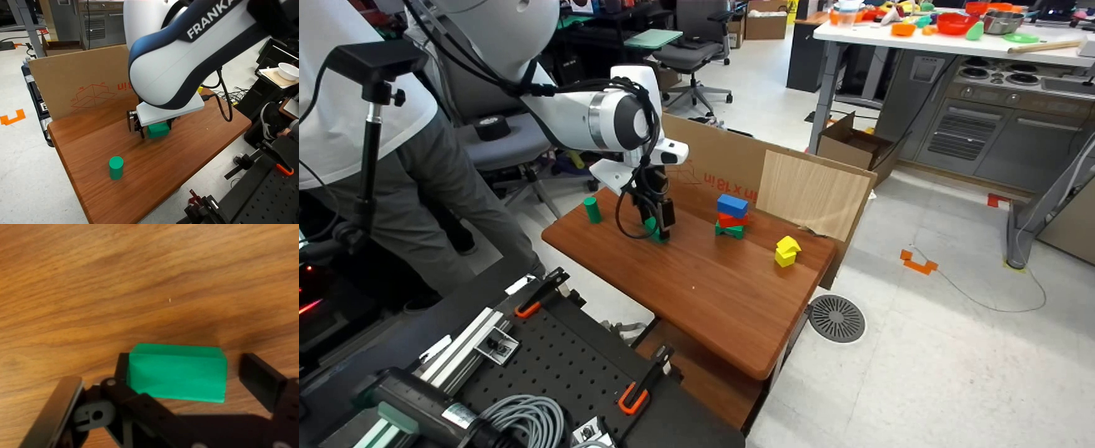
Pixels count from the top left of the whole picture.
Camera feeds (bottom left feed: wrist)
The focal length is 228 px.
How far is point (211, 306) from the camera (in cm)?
15.8
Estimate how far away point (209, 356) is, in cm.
14.5
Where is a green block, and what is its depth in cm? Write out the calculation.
Position in the image: (177, 378)
Edge pixels: (174, 399), (177, 345)
Span in pixels = √((177 - 174)² + (399 - 345)²) = 54 px
True span ≈ 3.7 cm
Depth = focal length · true span / span in pixels = 228 · 3.7 / 54 = 15.6 cm
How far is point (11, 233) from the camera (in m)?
0.17
